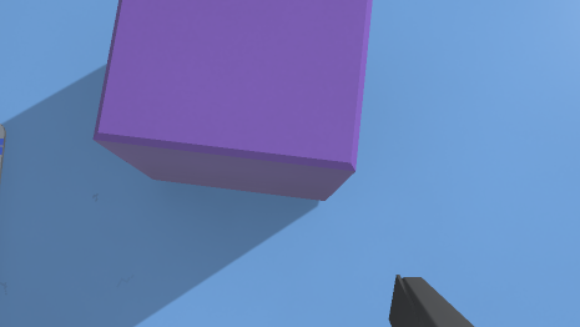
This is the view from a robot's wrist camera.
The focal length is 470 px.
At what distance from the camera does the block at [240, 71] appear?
0.07 metres
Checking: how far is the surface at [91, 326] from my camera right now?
0.10 metres
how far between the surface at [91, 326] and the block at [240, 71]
0.07 metres
